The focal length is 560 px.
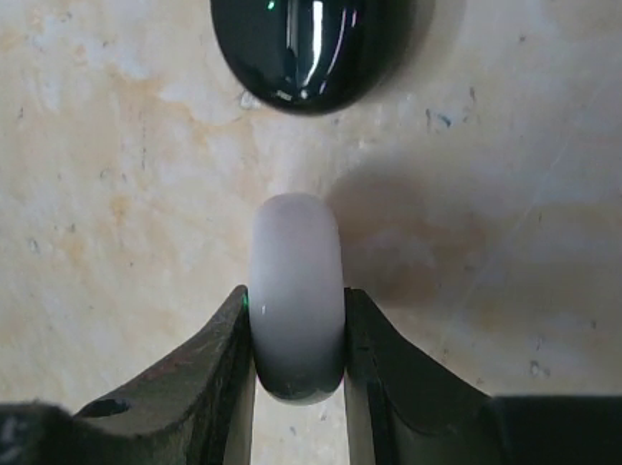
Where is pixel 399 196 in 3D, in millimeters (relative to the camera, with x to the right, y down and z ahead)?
(21, -9, 137)

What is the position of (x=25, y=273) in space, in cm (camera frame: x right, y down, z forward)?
(-14.7, 2.1, 28.9)

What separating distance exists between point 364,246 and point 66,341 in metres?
0.20

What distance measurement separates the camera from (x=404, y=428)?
6.1cm

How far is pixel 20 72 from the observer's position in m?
0.23

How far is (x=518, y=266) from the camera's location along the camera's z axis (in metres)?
0.12

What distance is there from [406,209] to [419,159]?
0.01m

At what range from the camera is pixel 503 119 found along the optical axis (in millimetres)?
115

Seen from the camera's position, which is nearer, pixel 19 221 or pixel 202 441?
pixel 202 441

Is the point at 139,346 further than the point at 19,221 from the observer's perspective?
No

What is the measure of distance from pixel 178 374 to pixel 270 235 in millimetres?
40

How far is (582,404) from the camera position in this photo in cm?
3.5

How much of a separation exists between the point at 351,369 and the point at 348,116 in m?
0.06

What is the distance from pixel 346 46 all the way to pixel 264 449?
0.497 feet

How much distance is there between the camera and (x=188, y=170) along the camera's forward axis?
0.18m

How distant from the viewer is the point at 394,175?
0.445 feet

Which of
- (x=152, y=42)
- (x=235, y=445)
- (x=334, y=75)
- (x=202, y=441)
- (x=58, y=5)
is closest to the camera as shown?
(x=202, y=441)

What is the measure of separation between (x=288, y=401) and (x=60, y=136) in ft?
0.53

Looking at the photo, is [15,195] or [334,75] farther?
[15,195]

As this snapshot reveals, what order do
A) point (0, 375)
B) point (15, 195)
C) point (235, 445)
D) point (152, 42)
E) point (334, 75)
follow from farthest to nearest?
point (0, 375) > point (15, 195) > point (152, 42) > point (334, 75) > point (235, 445)

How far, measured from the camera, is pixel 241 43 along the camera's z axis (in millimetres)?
126

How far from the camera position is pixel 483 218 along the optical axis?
0.12m

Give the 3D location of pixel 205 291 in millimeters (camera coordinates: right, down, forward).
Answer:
(-37, 21, 197)
